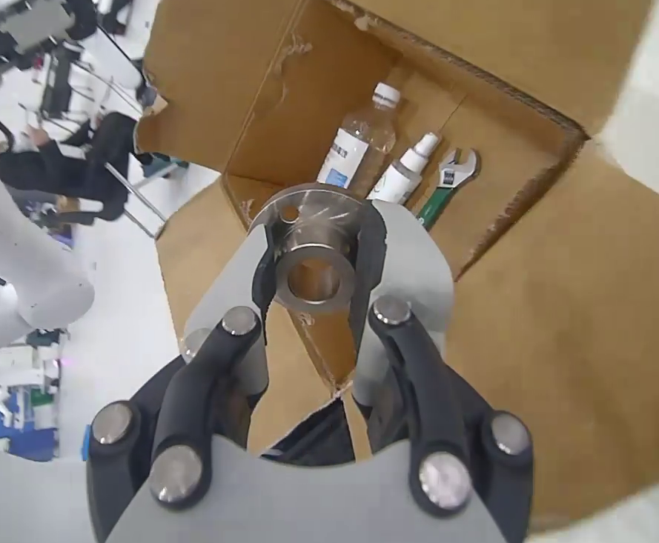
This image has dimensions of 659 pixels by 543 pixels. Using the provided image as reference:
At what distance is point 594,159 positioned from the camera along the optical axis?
0.153 meters

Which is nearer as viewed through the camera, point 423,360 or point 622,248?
point 423,360

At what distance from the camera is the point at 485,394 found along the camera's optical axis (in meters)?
0.176

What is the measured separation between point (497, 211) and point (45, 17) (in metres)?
0.411

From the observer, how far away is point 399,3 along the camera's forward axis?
217mm

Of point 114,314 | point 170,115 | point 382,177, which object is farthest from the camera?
point 114,314

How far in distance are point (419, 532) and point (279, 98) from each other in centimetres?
41.2

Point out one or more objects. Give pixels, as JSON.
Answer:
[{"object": "shiny metal ring", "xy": [314, 279]}]

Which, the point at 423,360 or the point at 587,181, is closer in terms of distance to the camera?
the point at 423,360

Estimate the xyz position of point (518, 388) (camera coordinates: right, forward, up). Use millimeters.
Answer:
(82, 161, -51)

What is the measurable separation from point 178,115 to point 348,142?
0.189 m

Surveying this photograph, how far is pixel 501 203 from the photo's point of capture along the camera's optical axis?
0.339 m

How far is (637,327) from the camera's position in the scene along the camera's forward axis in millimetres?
125

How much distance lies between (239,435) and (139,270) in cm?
340.1

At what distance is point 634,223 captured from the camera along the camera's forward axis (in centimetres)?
13.3

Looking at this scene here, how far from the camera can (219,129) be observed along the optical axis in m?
0.388

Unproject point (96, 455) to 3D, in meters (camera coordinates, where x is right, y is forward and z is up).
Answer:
(-0.043, 0.065, -0.034)

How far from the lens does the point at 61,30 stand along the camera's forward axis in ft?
0.781
